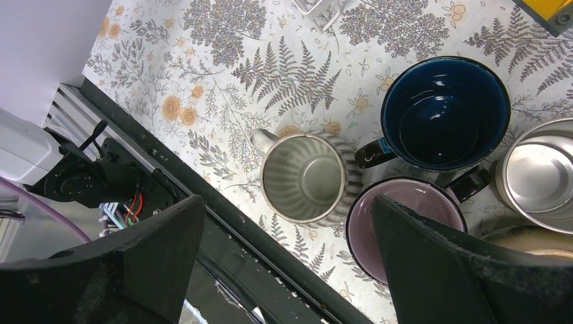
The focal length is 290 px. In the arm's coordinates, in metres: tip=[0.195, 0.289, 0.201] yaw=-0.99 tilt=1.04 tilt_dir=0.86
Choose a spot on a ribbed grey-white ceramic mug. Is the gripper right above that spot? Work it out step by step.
Ribbed grey-white ceramic mug: pixel (311, 172)
Going straight down, the gripper lands at: (350, 197)
Gap right in the image ≈ -0.063 m
Gap up in the image ≈ 0.029 m
Image right, in the arm's axes = (cos(yaw), sin(yaw)) = (cos(-0.99), sin(-0.99)) = (0.549, -0.836)
Image up, in the arm's axes = (-sin(yaw), cos(yaw)) = (0.836, 0.549)
Move = gap right × image right + gap up × image up = -0.063 × (0.549, -0.836) + 0.029 × (0.836, 0.549) = (-0.010, 0.069) m
New position = tip + move = (0.195, 0.289) + (-0.010, 0.069) = (0.185, 0.358) m
Length of the move = √((-0.010)² + 0.069²) = 0.070 m
Lined up (within 0.02 m)? 0.070 ≥ 0.02, so no
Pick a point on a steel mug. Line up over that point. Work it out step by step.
Steel mug: pixel (534, 169)
Going straight down, the gripper lands at: (350, 197)
Gap right in the image ≈ 0.152 m
Gap up in the image ≈ 0.024 m
Image right, in the arm's axes = (cos(yaw), sin(yaw)) = (cos(-0.99), sin(-0.99)) = (0.549, -0.836)
Image up, in the arm's axes = (-sin(yaw), cos(yaw)) = (0.836, 0.549)
Move = gap right × image right + gap up × image up = 0.152 × (0.549, -0.836) + 0.024 × (0.836, 0.549) = (0.104, -0.114) m
New position = tip + move = (0.195, 0.289) + (0.104, -0.114) = (0.299, 0.175) m
Length of the move = √(0.104² + (-0.114)²) = 0.154 m
Lined up before moving (within 0.02 m)? 0.154 ≥ 0.02, so no
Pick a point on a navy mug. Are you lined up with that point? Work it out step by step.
Navy mug: pixel (446, 106)
Going straight down, the gripper lands at: (350, 197)
Gap right in the image ≈ 0.085 m
Gap up in the image ≈ 0.089 m
Image right, in the arm's axes = (cos(yaw), sin(yaw)) = (cos(-0.99), sin(-0.99)) = (0.549, -0.836)
Image up, in the arm's axes = (-sin(yaw), cos(yaw)) = (0.836, 0.549)
Move = gap right × image right + gap up × image up = 0.085 × (0.549, -0.836) + 0.089 × (0.836, 0.549) = (0.121, -0.022) m
New position = tip + move = (0.195, 0.289) + (0.121, -0.022) = (0.316, 0.267) m
Length of the move = √(0.121² + (-0.022)²) = 0.123 m
Lined up (within 0.02 m)? 0.123 ≥ 0.02, so no
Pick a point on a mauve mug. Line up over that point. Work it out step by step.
Mauve mug: pixel (434, 202)
Going straight down, the gripper lands at: (350, 197)
Gap right in the image ≈ 0.068 m
Gap up in the image ≈ -0.004 m
Image right, in the arm's axes = (cos(yaw), sin(yaw)) = (cos(-0.99), sin(-0.99)) = (0.549, -0.836)
Image up, in the arm's axes = (-sin(yaw), cos(yaw)) = (0.836, 0.549)
Move = gap right × image right + gap up × image up = 0.068 × (0.549, -0.836) + (-0.004) × (0.836, 0.549) = (0.034, -0.059) m
New position = tip + move = (0.195, 0.289) + (0.034, -0.059) = (0.229, 0.230) m
Length of the move = √(0.034² + (-0.059)²) = 0.068 m
Lined up before moving (within 0.02 m)? 0.068 ≥ 0.02, so no
